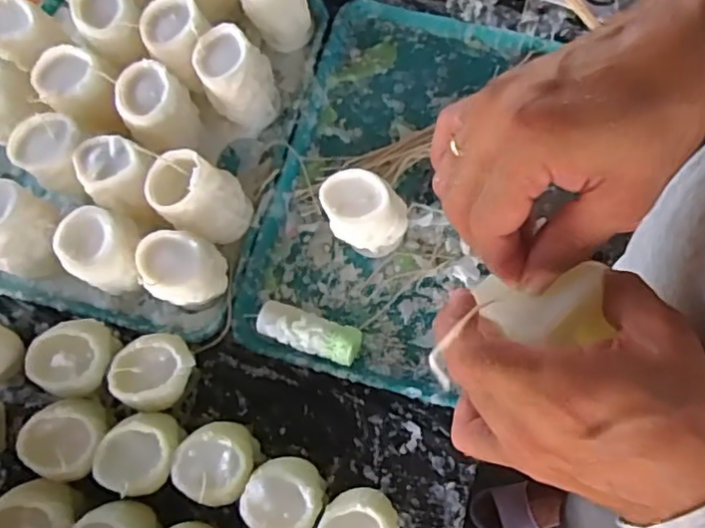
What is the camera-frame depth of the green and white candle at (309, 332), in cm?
64.1
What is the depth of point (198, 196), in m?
0.597
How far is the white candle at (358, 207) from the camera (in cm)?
63.2
